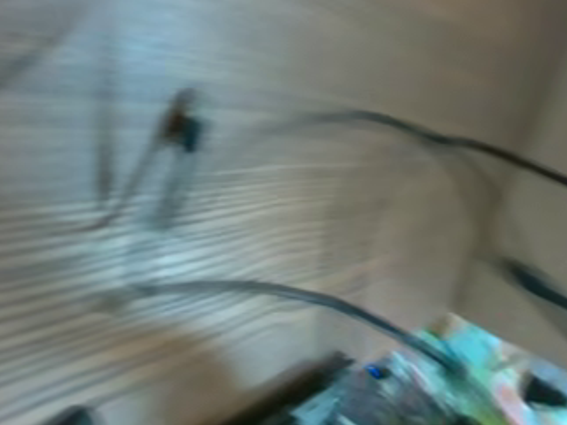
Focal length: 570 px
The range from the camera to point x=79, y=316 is 287 millimeters.
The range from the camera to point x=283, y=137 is 356 millimeters.
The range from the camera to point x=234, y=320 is 406 millimeters.
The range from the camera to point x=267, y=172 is 359 millimeters.
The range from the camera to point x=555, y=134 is 811 millimeters.
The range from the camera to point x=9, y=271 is 243 millimeters.
